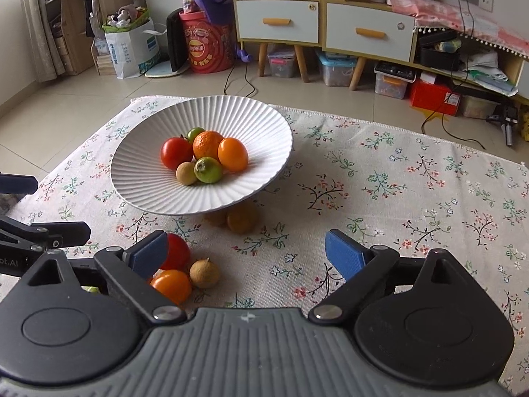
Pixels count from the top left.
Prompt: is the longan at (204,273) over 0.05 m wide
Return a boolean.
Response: False

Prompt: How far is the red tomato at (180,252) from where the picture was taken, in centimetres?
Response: Roughly 22 cm.

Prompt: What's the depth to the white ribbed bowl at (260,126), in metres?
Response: Roughly 0.33 m.

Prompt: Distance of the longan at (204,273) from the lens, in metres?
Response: Roughly 0.20 m.

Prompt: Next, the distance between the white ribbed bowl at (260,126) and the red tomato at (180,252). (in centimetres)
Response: Roughly 18 cm.

